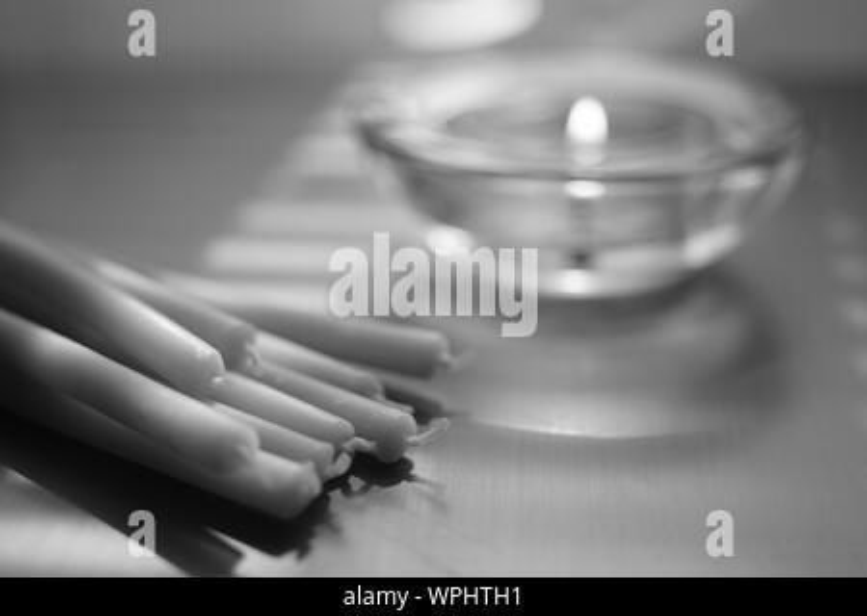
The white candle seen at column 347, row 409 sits 37 cm from the camera.
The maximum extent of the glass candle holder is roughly 9 cm.
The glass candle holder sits 44 cm from the camera.
